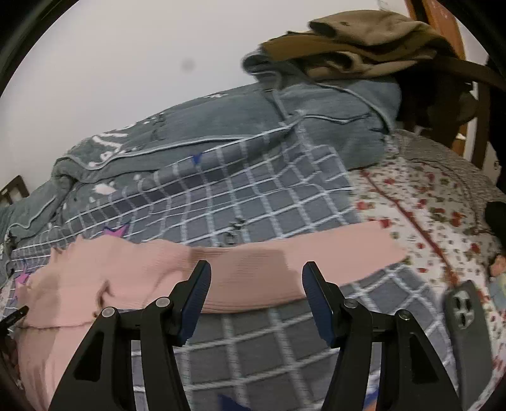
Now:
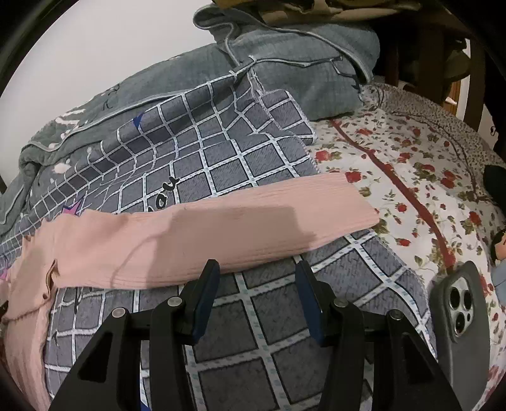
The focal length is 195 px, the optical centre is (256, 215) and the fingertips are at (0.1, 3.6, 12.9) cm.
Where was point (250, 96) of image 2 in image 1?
[300, 149]
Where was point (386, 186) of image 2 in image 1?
[409, 230]
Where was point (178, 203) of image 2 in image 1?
[248, 242]
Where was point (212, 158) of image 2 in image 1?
[273, 204]
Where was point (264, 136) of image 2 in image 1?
[314, 186]
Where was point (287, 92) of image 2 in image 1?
[330, 147]
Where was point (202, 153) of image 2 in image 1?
[264, 198]
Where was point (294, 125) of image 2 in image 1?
[335, 177]
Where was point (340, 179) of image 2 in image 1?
[377, 226]
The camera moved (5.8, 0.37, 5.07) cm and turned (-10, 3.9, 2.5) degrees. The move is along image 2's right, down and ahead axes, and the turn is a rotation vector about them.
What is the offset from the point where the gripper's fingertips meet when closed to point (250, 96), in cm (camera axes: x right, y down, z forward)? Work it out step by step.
Match in image 1: (300, 149)
Lens distortion: too large to triangulate
Depth: about 25.7 cm
Right of the camera: about -1.0 cm
Down from the camera: about -18.1 cm
From the fingertips = (right, down, depth) - fingertips = (-1.0, -18.1, 25.7) - (0.1, 3.6, 12.9) = (-1.1, -21.7, 12.8) cm
Between the fingers? no
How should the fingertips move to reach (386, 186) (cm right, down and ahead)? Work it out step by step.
Match in image 1: (409, 230)
Lens distortion: too large to triangulate
Depth: about 16.2 cm
Right of the camera: about 13.0 cm
Down from the camera: about -2.9 cm
From the fingertips = (right, down, depth) - fingertips = (13.0, -2.9, 16.2) - (0.1, 3.6, 12.9) = (12.9, -6.5, 3.3) cm
Between the fingers? no
